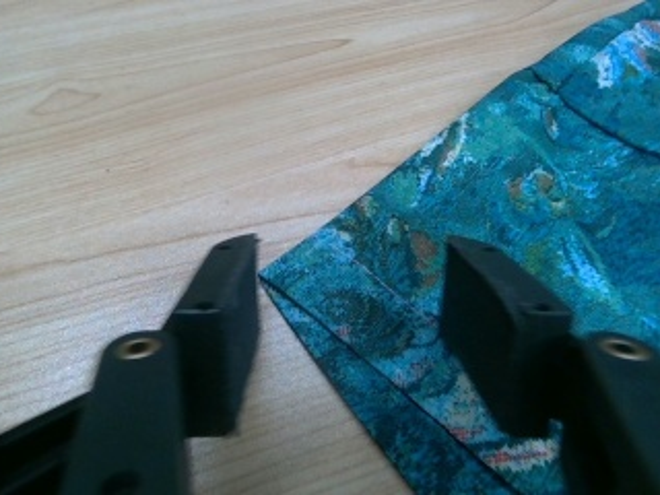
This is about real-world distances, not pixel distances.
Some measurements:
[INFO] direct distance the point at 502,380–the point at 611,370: 1.7 cm
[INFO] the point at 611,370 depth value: 6.2 cm
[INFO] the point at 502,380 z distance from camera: 7.4 cm
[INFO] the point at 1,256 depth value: 11.2 cm
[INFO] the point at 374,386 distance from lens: 10.2 cm
